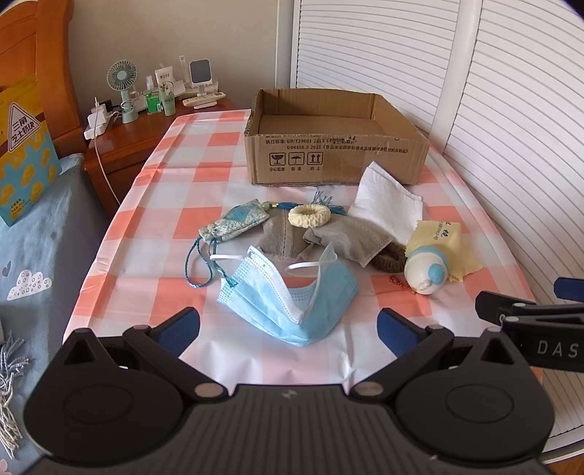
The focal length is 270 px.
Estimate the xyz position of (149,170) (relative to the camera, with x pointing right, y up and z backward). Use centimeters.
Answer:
(-23.3, 12.5, -40.0)

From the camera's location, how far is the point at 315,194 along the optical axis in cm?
36.0

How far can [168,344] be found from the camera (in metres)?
0.100

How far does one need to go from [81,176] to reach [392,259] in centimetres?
76.6

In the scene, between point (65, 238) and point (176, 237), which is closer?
point (176, 237)

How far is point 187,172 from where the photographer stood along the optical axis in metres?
0.394

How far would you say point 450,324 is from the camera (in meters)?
0.229

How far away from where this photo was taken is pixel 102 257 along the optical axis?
28.1cm

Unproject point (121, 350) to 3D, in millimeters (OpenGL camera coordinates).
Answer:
(-59, -37, -77)

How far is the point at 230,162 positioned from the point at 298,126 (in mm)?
162

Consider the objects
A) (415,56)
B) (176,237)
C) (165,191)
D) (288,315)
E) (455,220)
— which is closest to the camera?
(288,315)

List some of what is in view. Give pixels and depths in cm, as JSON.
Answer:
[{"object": "grey mask", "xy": [343, 238], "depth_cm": 26.8}, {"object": "cream scrunchie", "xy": [309, 216], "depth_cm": 27.8}, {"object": "blue pouch", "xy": [234, 223], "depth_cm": 28.7}, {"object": "blue face mask", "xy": [288, 296], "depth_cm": 20.0}, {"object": "small fan", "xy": [122, 88], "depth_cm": 62.7}, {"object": "white cloth", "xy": [387, 208], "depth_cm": 32.2}]

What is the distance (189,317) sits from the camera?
122 millimetres

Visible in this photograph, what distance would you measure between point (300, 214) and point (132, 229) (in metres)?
0.217

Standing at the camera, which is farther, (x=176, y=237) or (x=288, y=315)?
(x=176, y=237)

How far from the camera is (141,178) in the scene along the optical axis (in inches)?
15.34

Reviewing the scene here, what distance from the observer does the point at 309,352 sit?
8.50 inches

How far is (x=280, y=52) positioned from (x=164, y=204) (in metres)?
0.970
